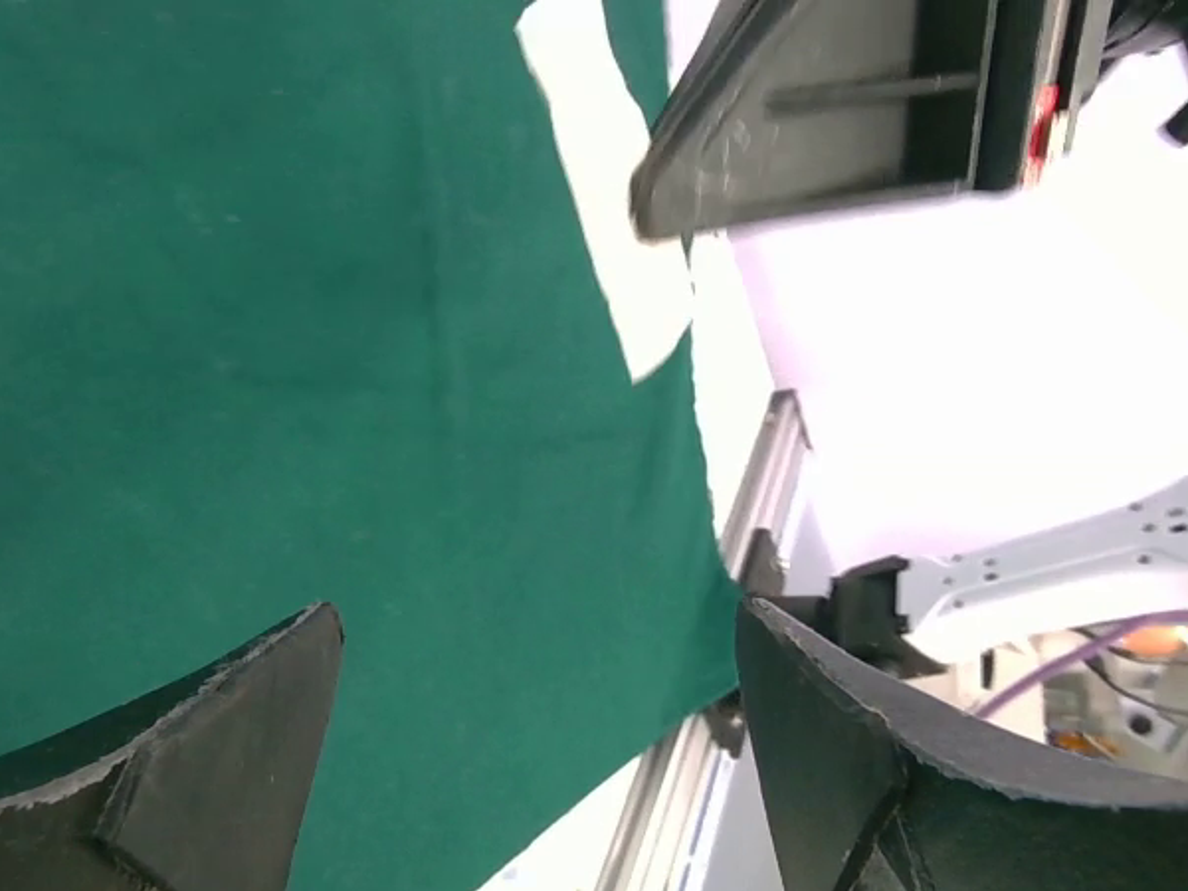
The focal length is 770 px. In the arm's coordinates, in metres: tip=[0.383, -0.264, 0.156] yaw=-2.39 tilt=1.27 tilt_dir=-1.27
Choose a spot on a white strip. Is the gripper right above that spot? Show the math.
White strip: at (596, 117)
Going straight down, the gripper lands at: (148, 613)
Gap right in the picture ≈ -0.009 m (measured in the arm's xy plane; from this camera angle, the point appears right of the landing spot)
Gap up in the picture ≈ 0.093 m
Picture right, in the arm's axes = (cos(yaw), sin(yaw)) = (cos(-2.39), sin(-2.39)) = (-0.731, -0.683)
Picture up, in the arm's axes = (-sin(yaw), cos(yaw)) = (0.683, -0.731)
Move = gap right × picture right + gap up × picture up = -0.009 × (-0.731, -0.683) + 0.093 × (0.683, -0.731) = (0.070, -0.062) m
New position = tip + move = (0.383, -0.264) + (0.070, -0.062) = (0.453, -0.326) m
Length of the move = √(0.070² + (-0.062)²) = 0.094 m
Lined up (within 0.02 m)? 0.094 ≥ 0.02, so no
